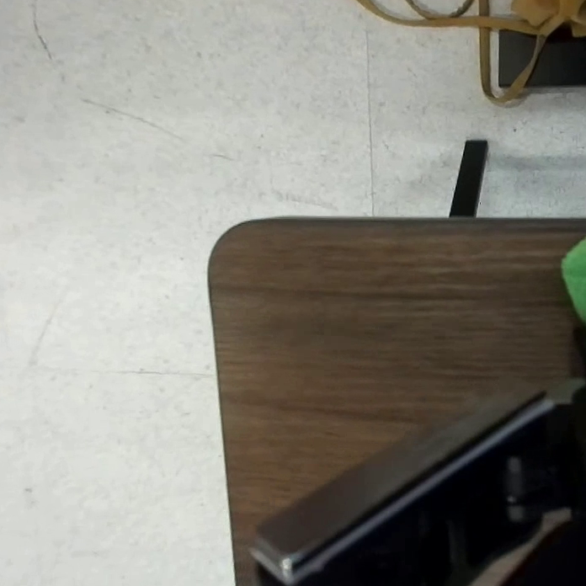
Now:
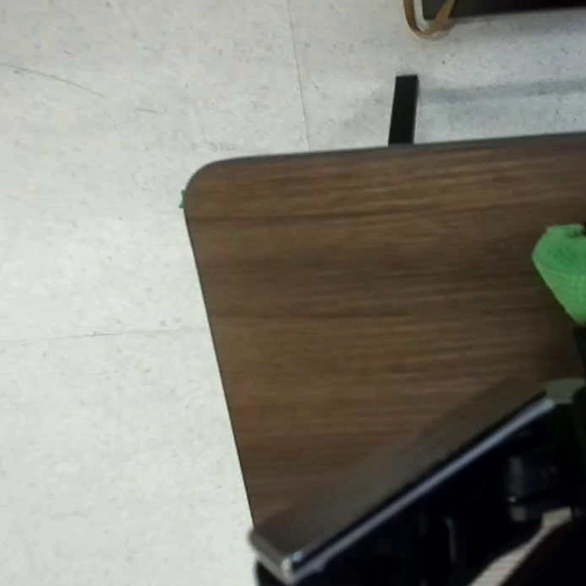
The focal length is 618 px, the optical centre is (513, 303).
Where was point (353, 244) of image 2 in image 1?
[398, 331]
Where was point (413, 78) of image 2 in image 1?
[483, 144]
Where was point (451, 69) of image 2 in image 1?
[522, 137]
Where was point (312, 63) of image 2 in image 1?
[386, 123]
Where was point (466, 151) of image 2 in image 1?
[548, 230]
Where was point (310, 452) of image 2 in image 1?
hidden
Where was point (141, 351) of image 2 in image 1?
[183, 392]
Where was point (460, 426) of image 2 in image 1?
on the gripper
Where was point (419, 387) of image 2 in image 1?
hidden
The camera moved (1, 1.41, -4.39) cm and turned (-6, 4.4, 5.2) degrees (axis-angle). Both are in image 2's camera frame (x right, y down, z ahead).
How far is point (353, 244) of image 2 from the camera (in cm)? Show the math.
Match in image 1: (398, 331)
Lens distortion: small
Without the rotation = (398, 331) rotated by (6, -4.4, -5.2) degrees = (348, 279)
Shift in y = 279 − 244 = 35 px
Pixels from centre = 279 − 303 = -24 px
Depth = (focal length × move down − pixels from centre × move ahead) / shift = (618 × 1.41 − (-24) × (-4.39)) / 35 = (871.38 − 105.36) / 35 = 766.02 / 35 = 21.9 cm
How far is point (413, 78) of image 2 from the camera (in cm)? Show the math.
Match in image 1: (483, 144)
Lens distortion: small
Without the rotation = (483, 144) rotated by (6, -4.4, -5.2) degrees = (415, 77)
Shift in x = 415 − 413 = 2 px, too small to triangulate
Depth ≈ 86.1 cm
